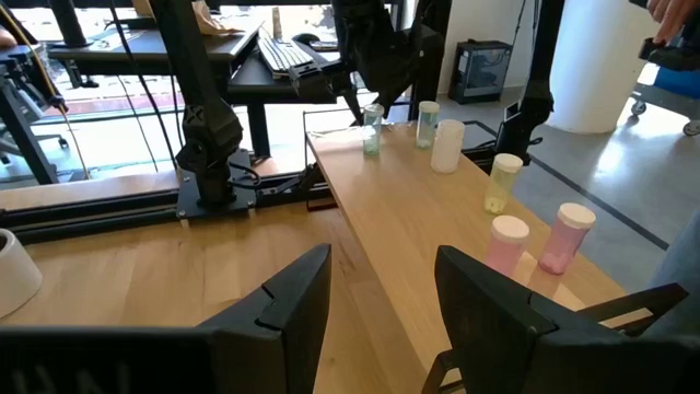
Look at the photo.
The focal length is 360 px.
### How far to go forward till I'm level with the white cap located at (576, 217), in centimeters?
About 16.3 centimeters.

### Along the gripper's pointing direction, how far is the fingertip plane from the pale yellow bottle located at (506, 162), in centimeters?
About 24.7 centimeters.

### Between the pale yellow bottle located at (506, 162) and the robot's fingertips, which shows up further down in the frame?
The robot's fingertips.

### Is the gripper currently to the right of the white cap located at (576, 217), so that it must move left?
No.

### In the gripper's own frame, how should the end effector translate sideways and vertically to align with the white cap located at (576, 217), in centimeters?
Right by 16.8 centimeters, down by 5.3 centimeters.

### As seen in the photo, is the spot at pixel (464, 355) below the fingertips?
Yes.

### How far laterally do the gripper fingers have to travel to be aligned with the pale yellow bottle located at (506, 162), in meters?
Right by 0.142 meters.

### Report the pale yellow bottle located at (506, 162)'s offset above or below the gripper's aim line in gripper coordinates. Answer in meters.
Down by 0.029 meters.

